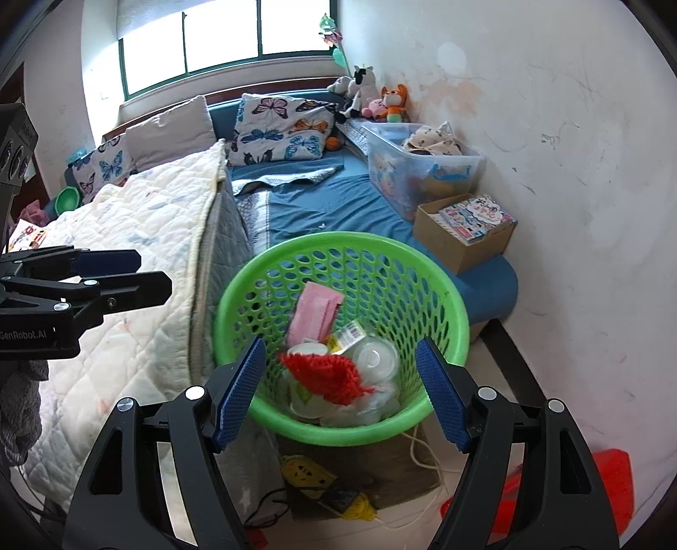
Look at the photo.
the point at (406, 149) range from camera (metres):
0.78
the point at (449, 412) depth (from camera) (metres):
0.07
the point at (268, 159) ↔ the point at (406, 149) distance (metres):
0.83
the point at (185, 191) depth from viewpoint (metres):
0.40
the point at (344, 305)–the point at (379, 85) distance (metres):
1.47
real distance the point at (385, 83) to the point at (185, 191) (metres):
1.35
